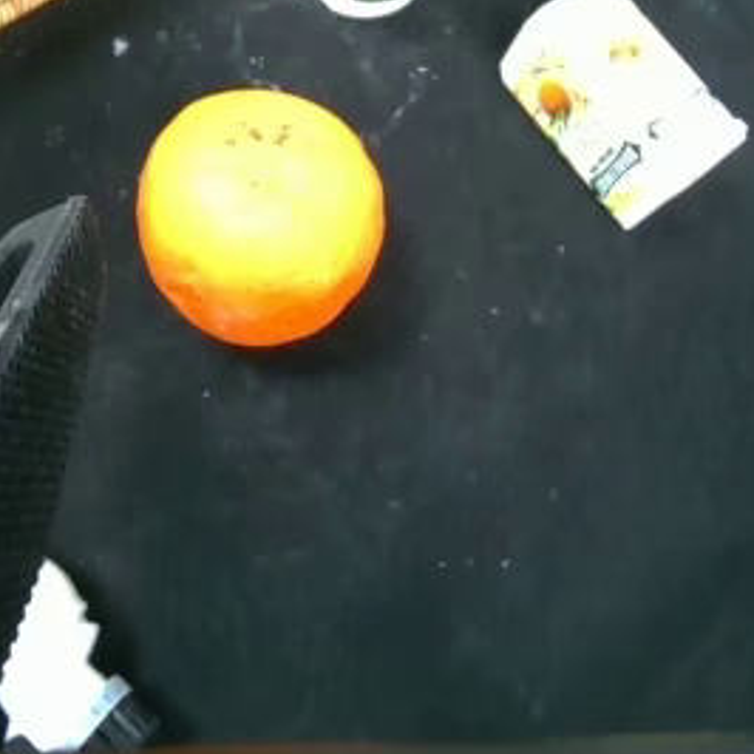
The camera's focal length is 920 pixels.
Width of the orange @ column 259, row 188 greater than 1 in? yes
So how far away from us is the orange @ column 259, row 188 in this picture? about 242 mm
